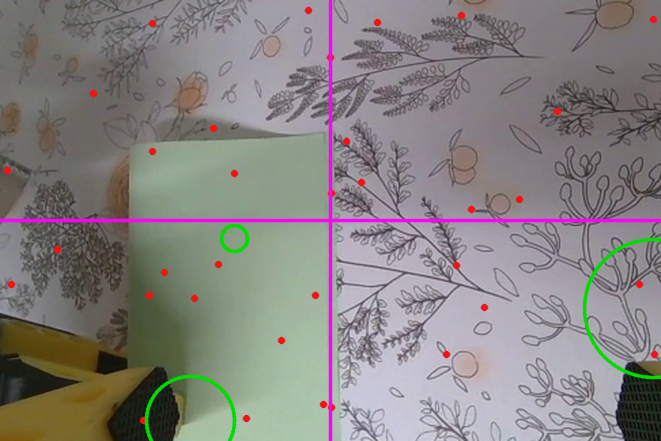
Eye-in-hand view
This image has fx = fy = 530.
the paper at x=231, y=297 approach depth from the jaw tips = 112 mm
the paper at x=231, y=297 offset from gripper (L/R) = Left 67 mm
